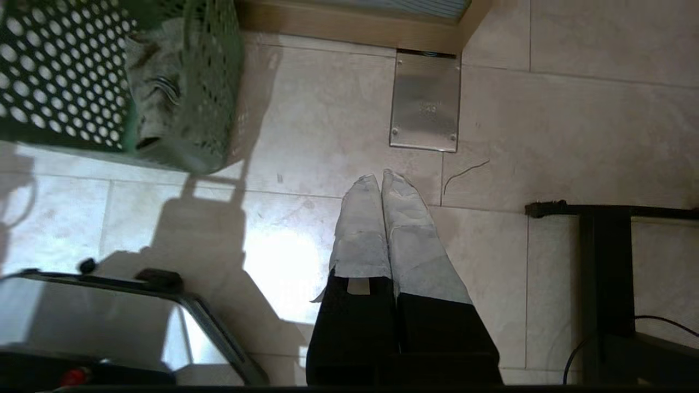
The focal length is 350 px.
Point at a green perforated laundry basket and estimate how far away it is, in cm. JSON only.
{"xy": [69, 113], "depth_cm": 60.0}
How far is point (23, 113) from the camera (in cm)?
51.7
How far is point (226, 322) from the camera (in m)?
0.75
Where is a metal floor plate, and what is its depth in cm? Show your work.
Pixel: (428, 74)
Edges: (422, 148), (430, 55)
Size in pixels = sqrt((430 - 422)**2 + (148 - 55)**2) = 93 px
Real size ~ 22.3 cm
Distance from the camera = focal length * real size / size in pixels = 350 * 22.3 / 93 = 83.9 cm
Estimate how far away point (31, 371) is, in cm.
47.6
